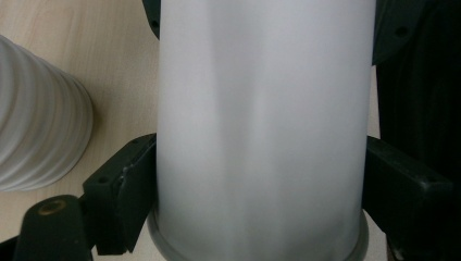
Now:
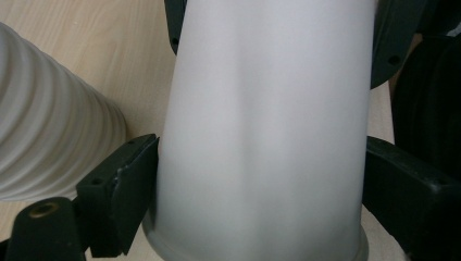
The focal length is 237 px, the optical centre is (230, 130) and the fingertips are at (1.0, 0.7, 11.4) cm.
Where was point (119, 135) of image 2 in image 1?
[87, 115]
